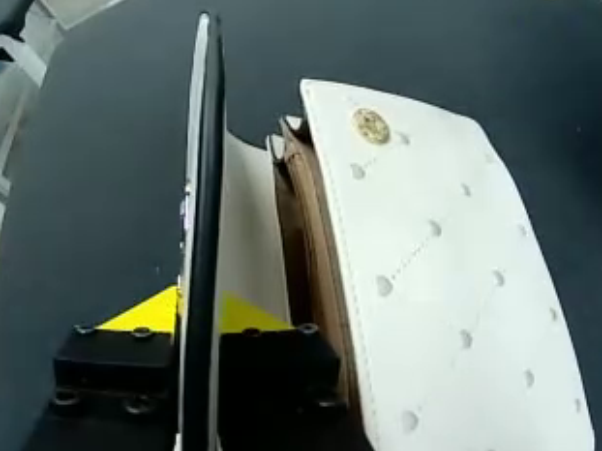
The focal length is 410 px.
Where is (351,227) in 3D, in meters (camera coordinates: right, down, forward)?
(0.018, 0.001, 0.143)

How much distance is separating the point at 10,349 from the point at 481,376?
1.193 feet

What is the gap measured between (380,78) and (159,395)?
12.19 inches

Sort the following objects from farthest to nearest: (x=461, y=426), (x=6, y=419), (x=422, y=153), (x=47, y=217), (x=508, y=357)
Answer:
(x=47, y=217) > (x=6, y=419) > (x=422, y=153) > (x=508, y=357) > (x=461, y=426)

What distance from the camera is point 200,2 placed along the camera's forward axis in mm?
482

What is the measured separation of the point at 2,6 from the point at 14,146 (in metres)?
1.332

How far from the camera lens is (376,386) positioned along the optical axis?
0.116 meters

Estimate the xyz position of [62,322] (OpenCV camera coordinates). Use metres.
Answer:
(-0.191, 0.090, 0.296)

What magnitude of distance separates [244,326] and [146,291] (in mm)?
219

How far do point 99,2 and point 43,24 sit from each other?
1.756 ft

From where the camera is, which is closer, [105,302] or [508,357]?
[508,357]

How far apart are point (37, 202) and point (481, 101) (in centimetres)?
44.4

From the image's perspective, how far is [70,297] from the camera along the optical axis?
307 mm

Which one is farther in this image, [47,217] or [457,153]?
[47,217]

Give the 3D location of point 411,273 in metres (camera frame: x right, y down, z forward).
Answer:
(0.039, 0.018, 0.141)

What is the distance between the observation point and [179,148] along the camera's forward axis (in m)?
0.357

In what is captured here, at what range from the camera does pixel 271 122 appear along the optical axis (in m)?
0.336

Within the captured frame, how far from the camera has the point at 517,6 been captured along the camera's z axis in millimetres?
315

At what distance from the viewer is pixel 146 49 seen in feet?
1.525

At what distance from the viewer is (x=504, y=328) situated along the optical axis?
0.145m

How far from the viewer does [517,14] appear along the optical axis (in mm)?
311

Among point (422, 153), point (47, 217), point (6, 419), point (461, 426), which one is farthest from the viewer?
point (47, 217)

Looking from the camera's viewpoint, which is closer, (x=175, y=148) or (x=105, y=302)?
(x=105, y=302)
